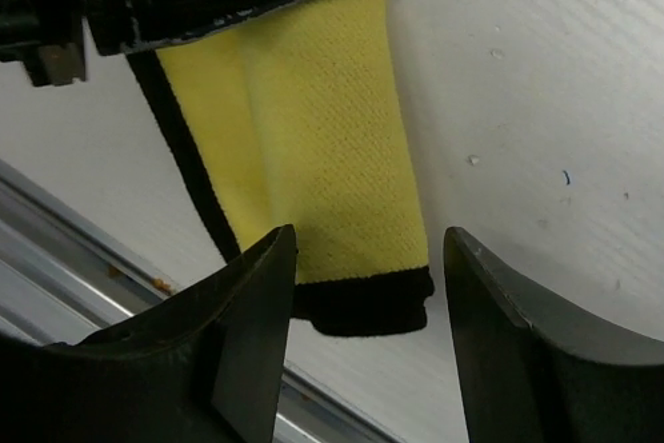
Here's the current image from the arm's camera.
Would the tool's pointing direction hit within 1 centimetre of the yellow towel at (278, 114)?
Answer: Nope
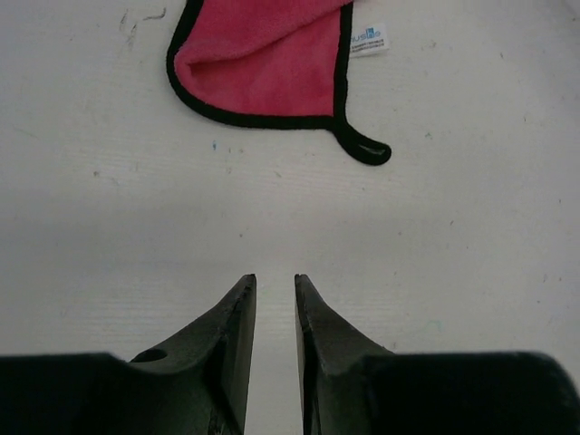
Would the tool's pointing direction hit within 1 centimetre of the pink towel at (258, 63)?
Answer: Nope
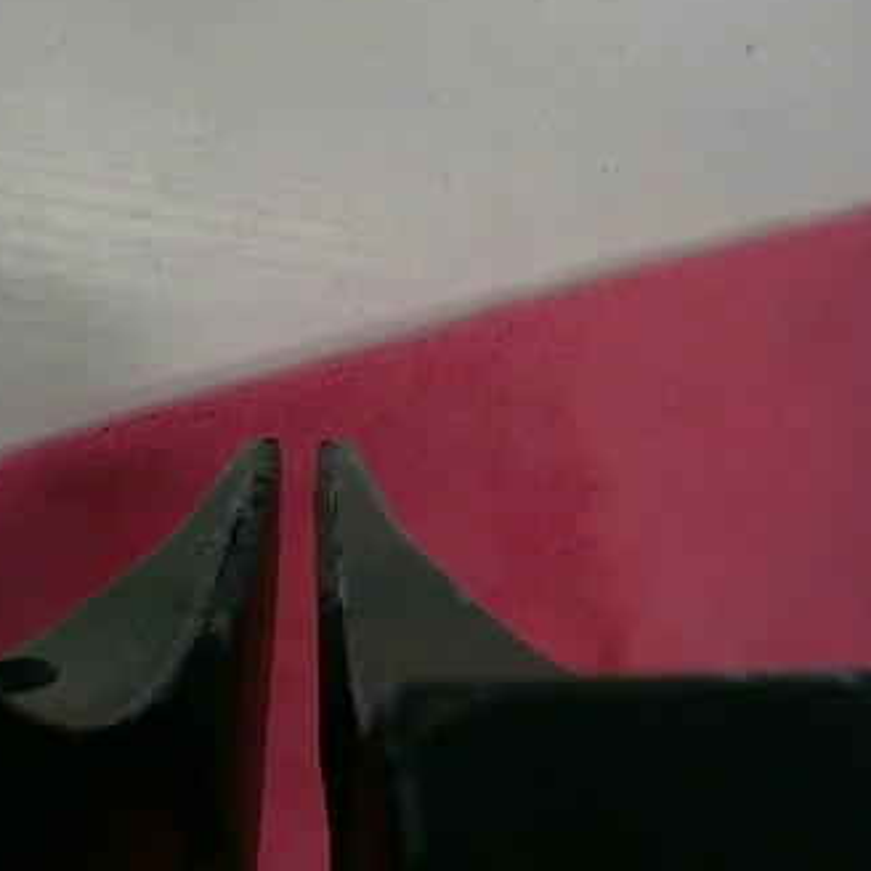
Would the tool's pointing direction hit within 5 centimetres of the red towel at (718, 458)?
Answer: Nope
